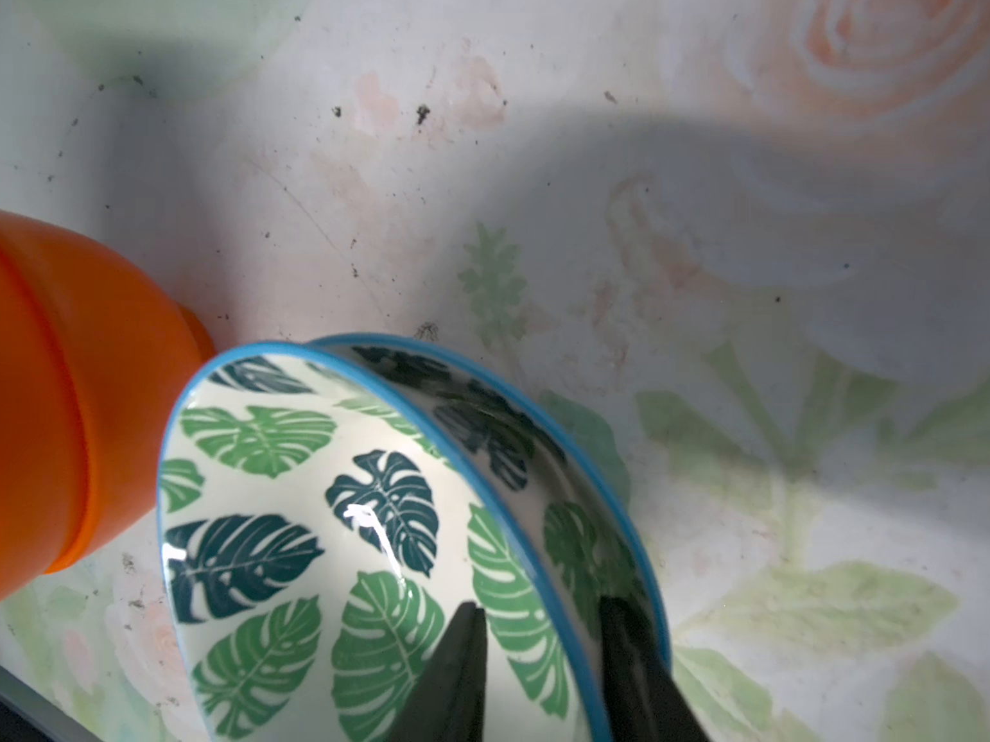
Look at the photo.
Estimate the left/right move needed to align the gripper with the leaf-print bowl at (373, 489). In m, please. Round it.

0.05 m left

remaining gripper advance to the leaf-print bowl? In m, please. Round it.

0.05 m

